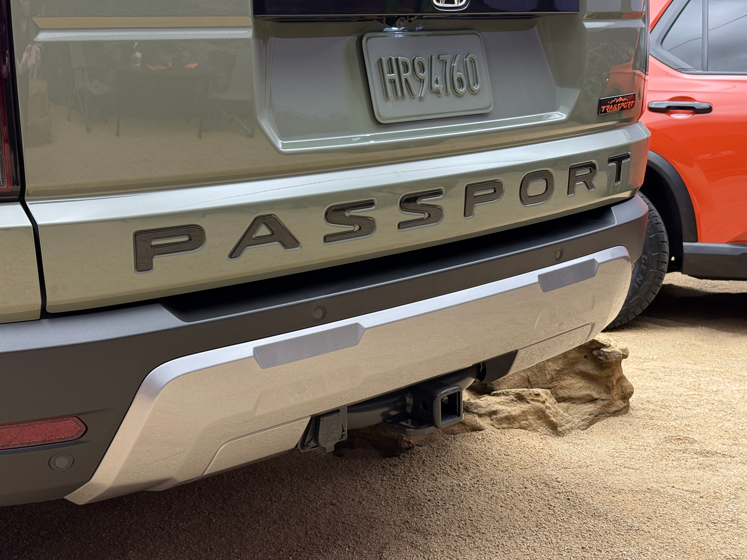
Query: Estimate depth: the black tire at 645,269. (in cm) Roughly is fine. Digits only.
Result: 375
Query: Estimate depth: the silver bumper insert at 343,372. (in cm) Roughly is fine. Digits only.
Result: 196
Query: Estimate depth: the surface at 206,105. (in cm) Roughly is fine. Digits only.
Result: 180
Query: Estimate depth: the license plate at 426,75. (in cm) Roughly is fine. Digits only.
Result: 206
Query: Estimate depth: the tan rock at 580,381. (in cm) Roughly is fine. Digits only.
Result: 318
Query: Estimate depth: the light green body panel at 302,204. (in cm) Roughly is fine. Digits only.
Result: 189
